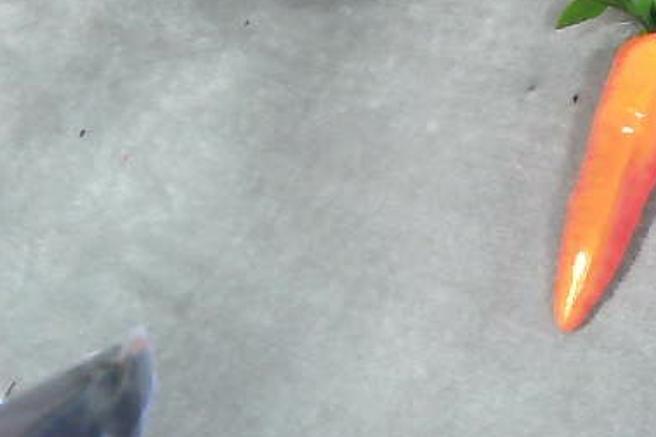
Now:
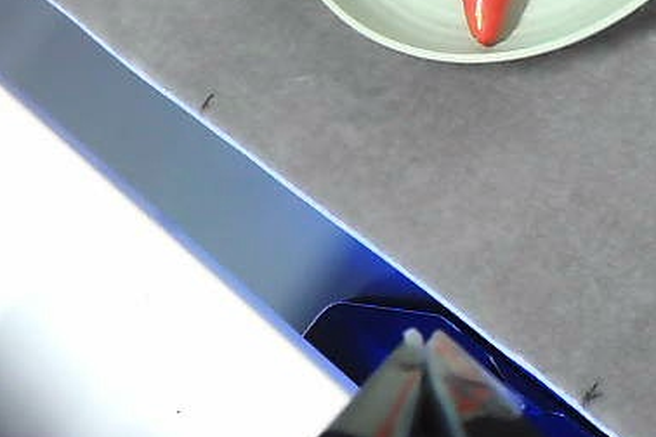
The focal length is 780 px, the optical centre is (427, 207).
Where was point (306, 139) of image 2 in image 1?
hidden
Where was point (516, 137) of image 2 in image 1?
[271, 371]
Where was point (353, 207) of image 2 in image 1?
out of view
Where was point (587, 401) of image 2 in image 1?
out of view
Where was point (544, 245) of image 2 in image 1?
out of view
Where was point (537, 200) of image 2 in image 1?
[292, 422]
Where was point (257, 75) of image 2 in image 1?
[55, 358]
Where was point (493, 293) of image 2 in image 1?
out of view
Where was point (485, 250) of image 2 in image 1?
out of view
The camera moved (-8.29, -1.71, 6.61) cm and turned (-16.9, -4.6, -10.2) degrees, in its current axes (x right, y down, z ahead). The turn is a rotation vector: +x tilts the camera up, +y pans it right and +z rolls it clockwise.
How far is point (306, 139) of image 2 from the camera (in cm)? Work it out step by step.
Match in image 1: hidden, so can't triangulate
Depth by eye ≈ 34.6 cm
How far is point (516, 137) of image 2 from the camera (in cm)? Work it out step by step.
Match in image 1: (271, 371)
Lens distortion: small
Corrected for the turn = (271, 371) rotated by (16.9, 4.6, 10.2) degrees = (331, 115)
Parallax in x = 331 - 516 = -185 px
Pixels from centre = 331 - 427 = -96 px
Depth = (focal length * move right - pixels from centre * move ahead) / parallax = (780 * (-8.29) - (-96) * 6.61) / (-185) = (-6466.2 - (-634.56)) / (-185) = -5831.64 / (-185) = 31.5 cm
